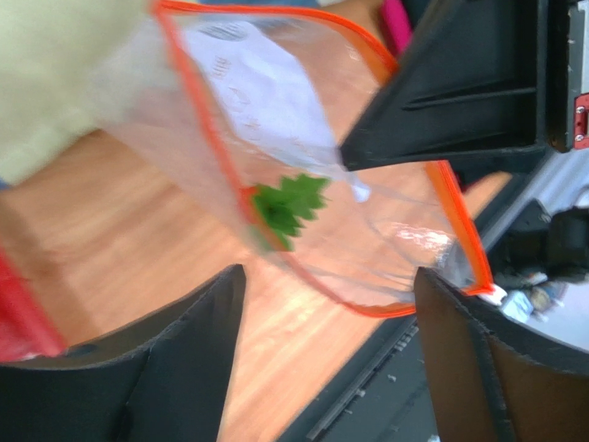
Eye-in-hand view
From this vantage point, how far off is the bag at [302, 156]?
It's about 7.1 inches away.
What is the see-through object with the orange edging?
A clear plastic bag
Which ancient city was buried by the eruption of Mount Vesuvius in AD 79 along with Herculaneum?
Pompeii
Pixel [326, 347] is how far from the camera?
Roughly 17.6 inches from the viewpoint.
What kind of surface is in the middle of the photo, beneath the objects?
It is a light brown surface that looks like wood.
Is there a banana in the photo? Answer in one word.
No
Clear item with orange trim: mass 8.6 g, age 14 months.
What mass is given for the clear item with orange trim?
Its mass is given as 8.6 g.
